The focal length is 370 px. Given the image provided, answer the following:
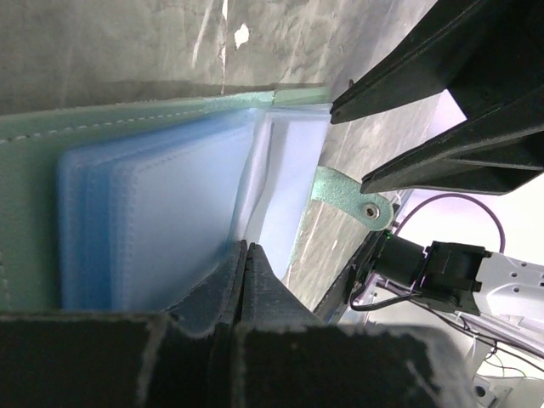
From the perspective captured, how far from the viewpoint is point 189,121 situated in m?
0.102

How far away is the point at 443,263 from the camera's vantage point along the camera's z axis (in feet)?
1.552

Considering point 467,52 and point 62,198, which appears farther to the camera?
point 467,52

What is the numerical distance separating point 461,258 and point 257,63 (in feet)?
1.435

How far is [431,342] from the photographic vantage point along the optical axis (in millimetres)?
33

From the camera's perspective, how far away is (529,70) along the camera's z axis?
16.6cm

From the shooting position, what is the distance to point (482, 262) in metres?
0.450

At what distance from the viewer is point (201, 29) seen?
9.6cm

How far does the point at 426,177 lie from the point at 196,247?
11.9 centimetres

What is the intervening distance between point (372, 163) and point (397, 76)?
17.9 cm

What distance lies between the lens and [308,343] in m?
0.032

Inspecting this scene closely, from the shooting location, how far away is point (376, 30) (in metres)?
0.216

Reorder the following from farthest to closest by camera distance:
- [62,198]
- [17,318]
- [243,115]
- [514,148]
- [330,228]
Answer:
[330,228], [514,148], [243,115], [62,198], [17,318]

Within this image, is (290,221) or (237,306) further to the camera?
(290,221)

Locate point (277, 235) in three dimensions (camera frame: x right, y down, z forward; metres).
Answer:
(0.002, 0.015, 0.175)

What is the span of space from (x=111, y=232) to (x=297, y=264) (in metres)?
0.186

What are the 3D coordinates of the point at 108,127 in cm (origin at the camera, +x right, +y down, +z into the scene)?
(-3.6, -1.7, 7.9)

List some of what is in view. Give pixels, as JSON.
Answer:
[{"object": "clear-blue plastic sleeves", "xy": [161, 213]}]
